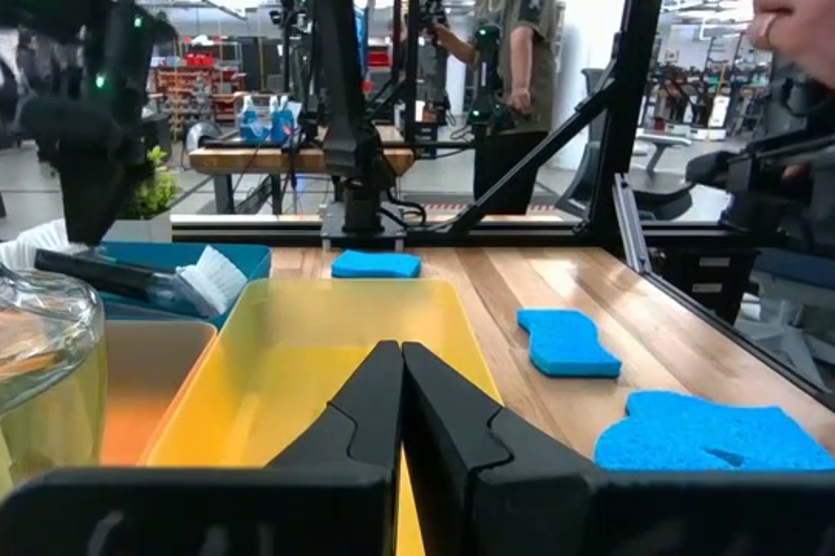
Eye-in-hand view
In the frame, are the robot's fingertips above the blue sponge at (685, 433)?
Yes.
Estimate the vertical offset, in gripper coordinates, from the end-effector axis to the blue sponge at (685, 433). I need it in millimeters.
In the gripper's own frame, the vertical correction needed to align with the blue sponge at (685, 433) is 167 mm down.
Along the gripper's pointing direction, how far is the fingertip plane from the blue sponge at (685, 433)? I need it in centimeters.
Around 20.0 cm to go.
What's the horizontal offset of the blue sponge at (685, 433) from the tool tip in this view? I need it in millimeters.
220 mm right to line up with the blue sponge at (685, 433).
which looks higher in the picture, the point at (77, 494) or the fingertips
The fingertips are higher in the picture.
